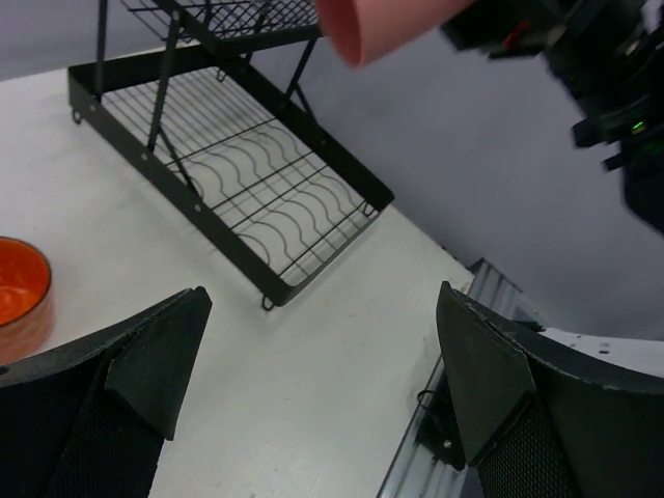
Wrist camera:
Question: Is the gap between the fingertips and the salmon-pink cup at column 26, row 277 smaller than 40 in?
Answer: Yes.

